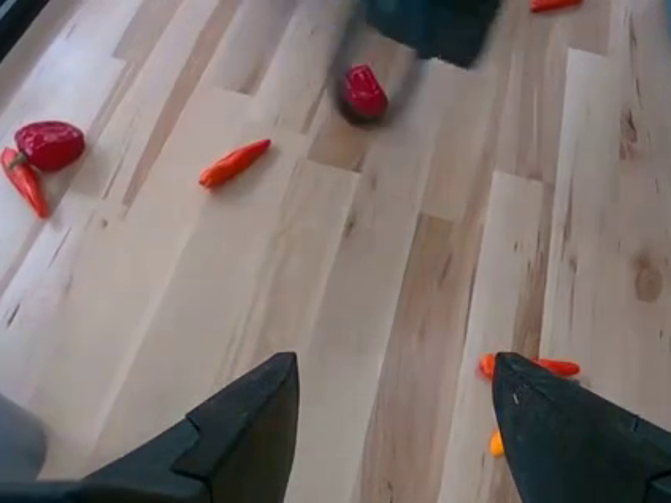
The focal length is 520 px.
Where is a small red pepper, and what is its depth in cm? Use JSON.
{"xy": [51, 140], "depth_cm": 31.9}
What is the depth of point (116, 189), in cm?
33.0
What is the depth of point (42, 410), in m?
0.270
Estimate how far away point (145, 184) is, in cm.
33.3
